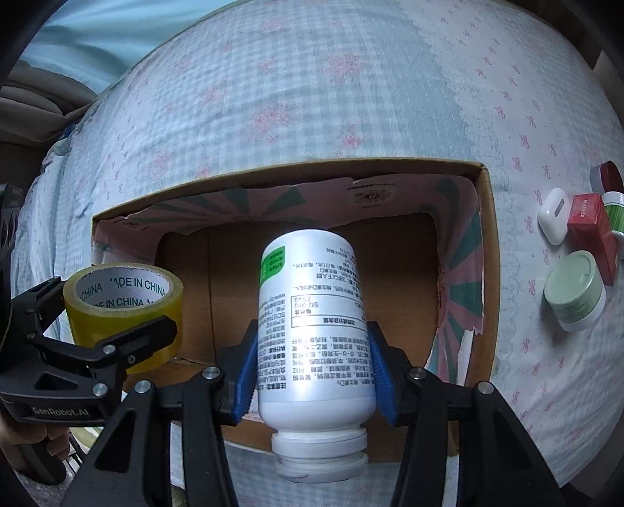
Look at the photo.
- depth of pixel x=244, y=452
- Approx. 230 millimetres.
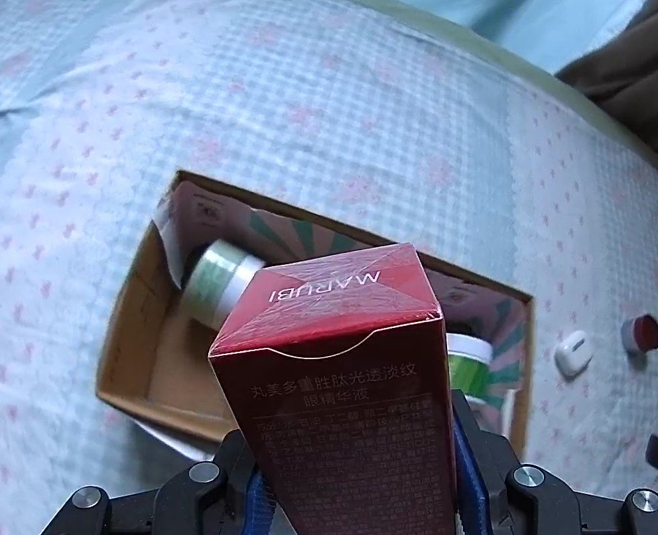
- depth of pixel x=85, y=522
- Approx. 55 millimetres.
